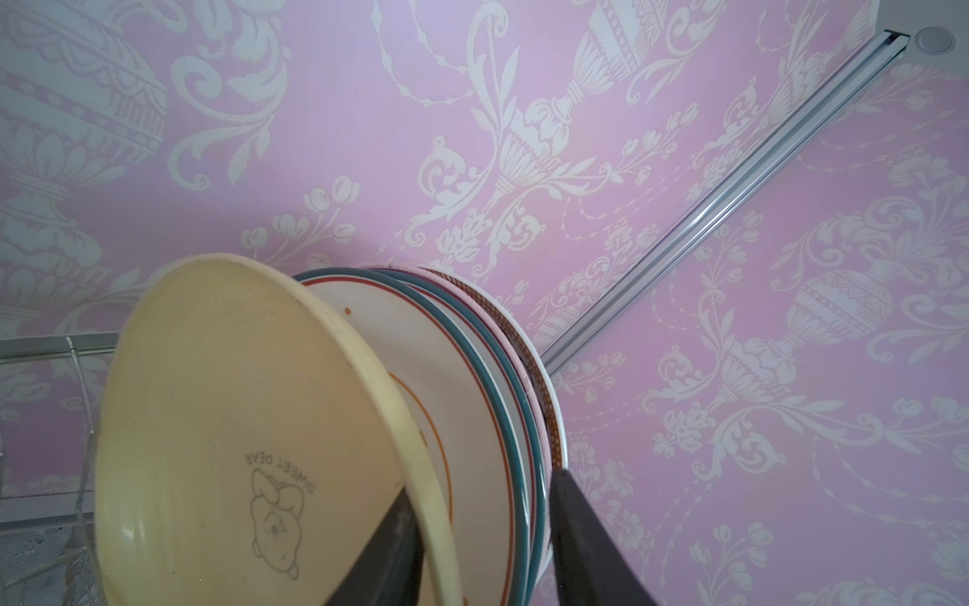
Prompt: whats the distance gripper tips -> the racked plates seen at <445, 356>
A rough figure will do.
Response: Approximately 6 cm.

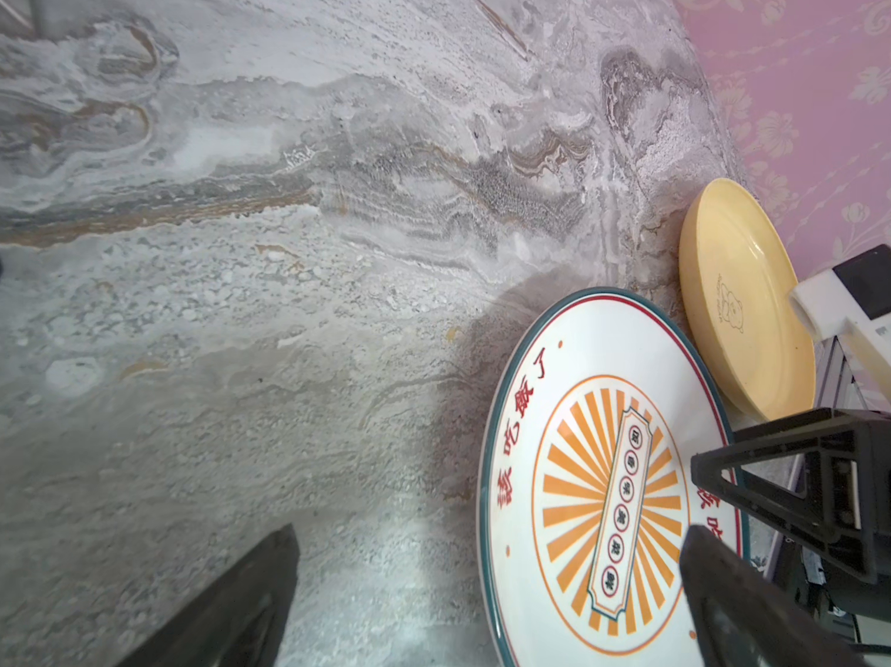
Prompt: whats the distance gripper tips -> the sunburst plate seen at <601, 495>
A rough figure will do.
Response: Approximately 13 cm.

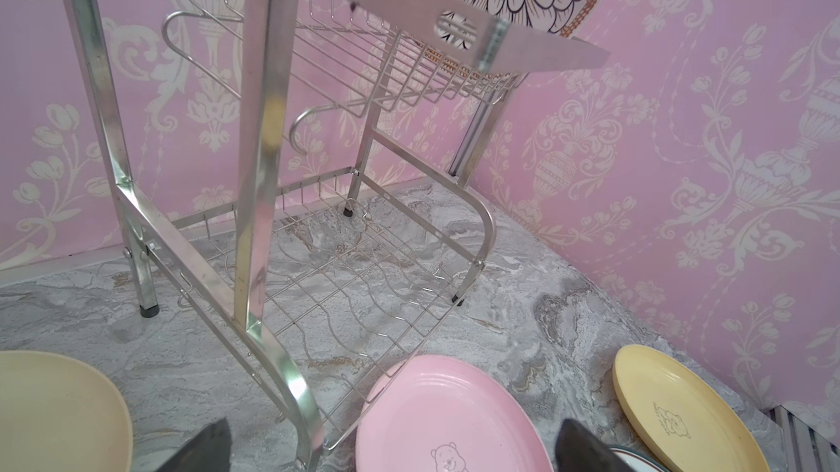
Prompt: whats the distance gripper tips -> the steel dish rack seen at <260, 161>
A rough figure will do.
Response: Approximately 11 cm.

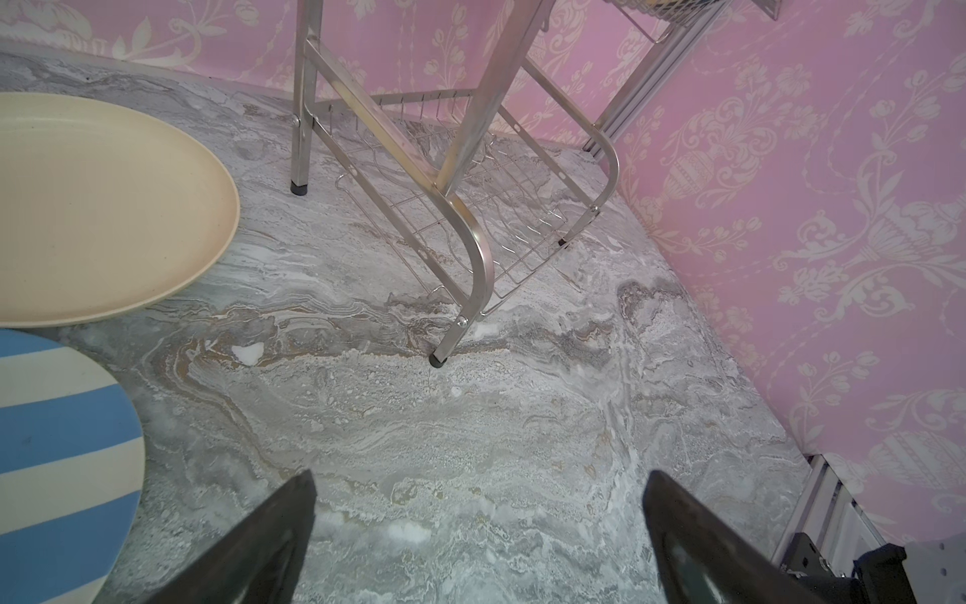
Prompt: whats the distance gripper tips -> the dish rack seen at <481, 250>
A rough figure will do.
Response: Approximately 16 cm.

